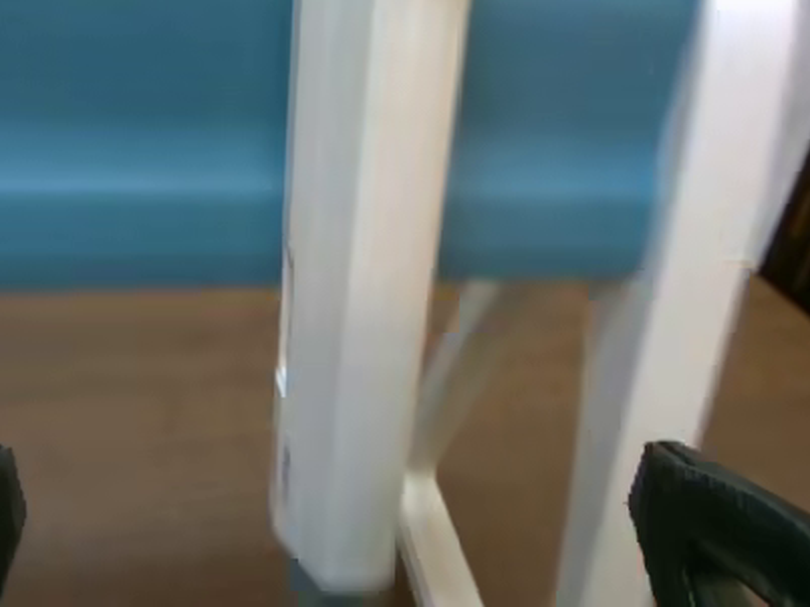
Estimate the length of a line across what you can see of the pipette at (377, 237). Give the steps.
Actual size: about 3.2 cm
Edges: (285, 233), (438, 240)
Apparent size = sqrt((438 - 285)^2 + (240 - 233)^2) = 153 px
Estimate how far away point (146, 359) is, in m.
0.417
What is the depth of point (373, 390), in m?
0.137
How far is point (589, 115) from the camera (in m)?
0.152
